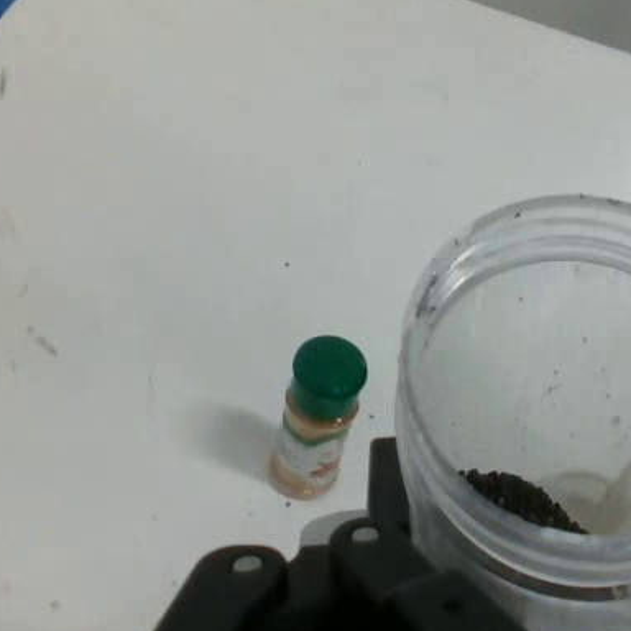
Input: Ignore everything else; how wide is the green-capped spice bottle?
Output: 0.032 m
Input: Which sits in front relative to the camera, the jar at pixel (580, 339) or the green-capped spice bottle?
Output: the jar
